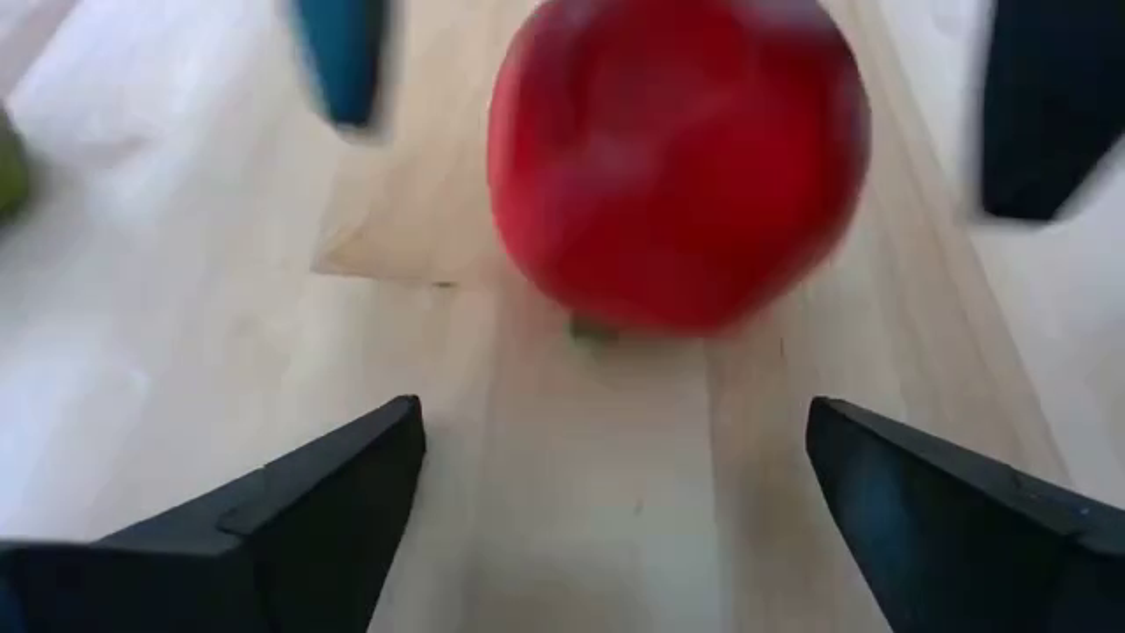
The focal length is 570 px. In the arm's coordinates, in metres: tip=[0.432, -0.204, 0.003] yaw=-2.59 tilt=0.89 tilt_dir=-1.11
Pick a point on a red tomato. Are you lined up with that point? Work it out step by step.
Red tomato: at (677, 116)
Where the gripper would land if it went straight down: (613, 434)
Gap right in the image ≈ 0.000 m
Gap up in the image ≈ 0.026 m
Image right, in the arm's axes = (cos(yaw), sin(yaw)) = (cos(-2.59), sin(-2.59)) = (-0.852, -0.524)
Image up, in the arm's axes = (-sin(yaw), cos(yaw)) = (0.524, -0.852)
Move = gap right · image right + gap up · image up = 0.000 · (-0.852, -0.524) + 0.026 · (0.524, -0.852) = (0.014, -0.022) m
New position = tip + move = (0.432, -0.204) + (0.014, -0.022) = (0.446, -0.226) m
Distance to move = √(0.014² + (-0.022)²) = 0.026 m
Lined up (within 0.02 m)? 0.026 ≥ 0.02, so no
